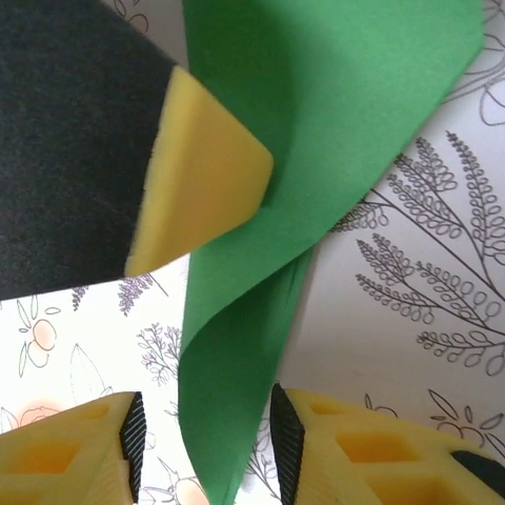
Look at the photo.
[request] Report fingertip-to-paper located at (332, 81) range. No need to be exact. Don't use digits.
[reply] three inches
